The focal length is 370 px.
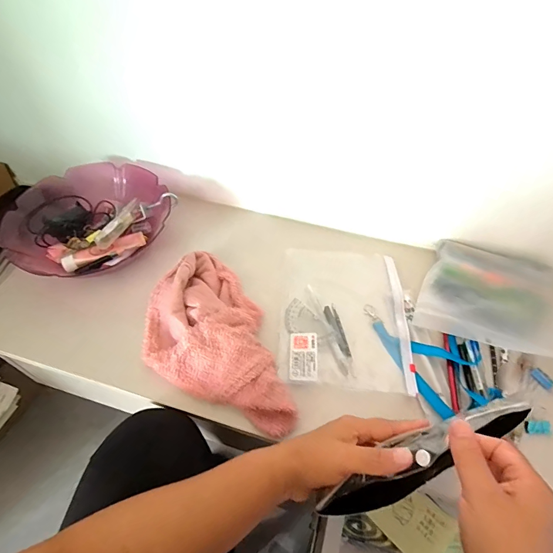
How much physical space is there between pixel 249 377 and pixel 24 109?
1218mm

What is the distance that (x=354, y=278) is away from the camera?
590 mm

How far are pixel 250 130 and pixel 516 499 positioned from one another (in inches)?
60.37

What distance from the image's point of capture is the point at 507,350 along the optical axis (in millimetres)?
495

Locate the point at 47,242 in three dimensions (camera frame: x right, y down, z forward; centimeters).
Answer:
(-38.8, -5.8, 63.1)

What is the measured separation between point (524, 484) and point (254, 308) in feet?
1.152

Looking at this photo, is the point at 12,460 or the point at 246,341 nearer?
the point at 246,341

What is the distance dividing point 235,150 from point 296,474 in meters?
1.467

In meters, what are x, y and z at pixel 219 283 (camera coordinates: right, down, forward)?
(-0.085, 0.010, 0.554)

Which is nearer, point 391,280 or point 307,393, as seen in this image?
point 307,393

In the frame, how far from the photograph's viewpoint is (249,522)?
0.329m

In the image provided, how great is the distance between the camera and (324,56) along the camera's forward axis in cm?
139.7

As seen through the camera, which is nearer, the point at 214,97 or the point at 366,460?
the point at 366,460

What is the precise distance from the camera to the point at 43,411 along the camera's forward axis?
37.51 inches

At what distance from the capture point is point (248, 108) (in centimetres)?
149.2

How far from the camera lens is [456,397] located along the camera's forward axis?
457 mm

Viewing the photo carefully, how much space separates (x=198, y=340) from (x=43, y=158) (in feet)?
4.294

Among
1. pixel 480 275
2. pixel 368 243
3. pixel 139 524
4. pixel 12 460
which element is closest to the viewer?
pixel 139 524

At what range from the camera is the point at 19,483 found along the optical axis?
2.927ft

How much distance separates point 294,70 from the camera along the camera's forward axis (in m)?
1.423

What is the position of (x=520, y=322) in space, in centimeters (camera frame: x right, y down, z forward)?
(32.6, 6.2, 49.1)

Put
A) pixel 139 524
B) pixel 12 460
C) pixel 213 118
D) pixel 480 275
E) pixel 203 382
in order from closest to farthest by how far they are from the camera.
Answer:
1. pixel 139 524
2. pixel 203 382
3. pixel 480 275
4. pixel 12 460
5. pixel 213 118
